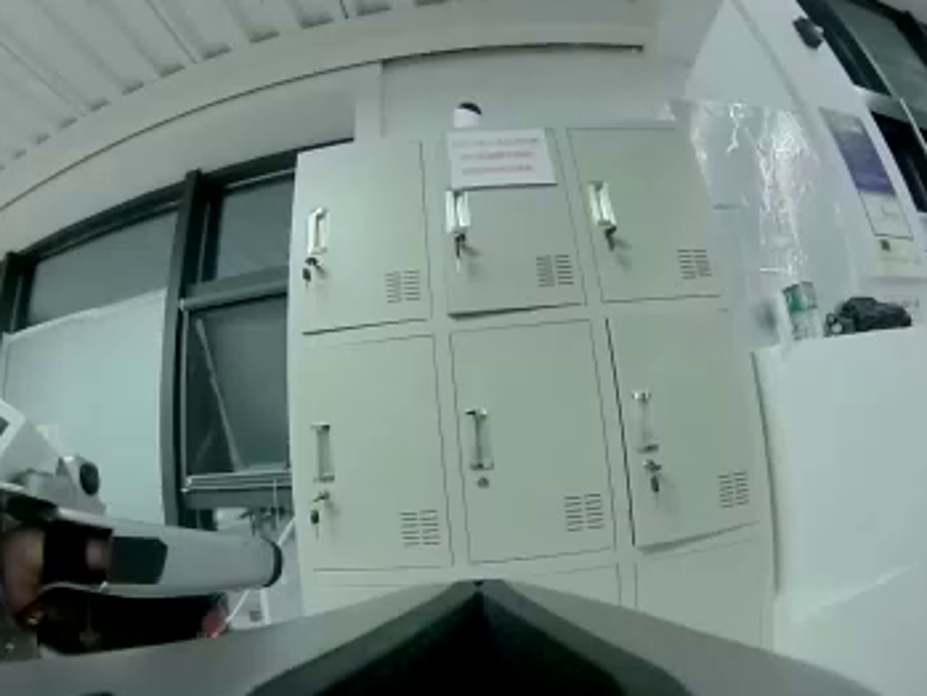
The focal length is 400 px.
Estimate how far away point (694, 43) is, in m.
1.211
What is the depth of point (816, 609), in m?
0.571
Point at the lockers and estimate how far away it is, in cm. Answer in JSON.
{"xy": [508, 389], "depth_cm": 71.2}
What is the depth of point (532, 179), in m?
0.759
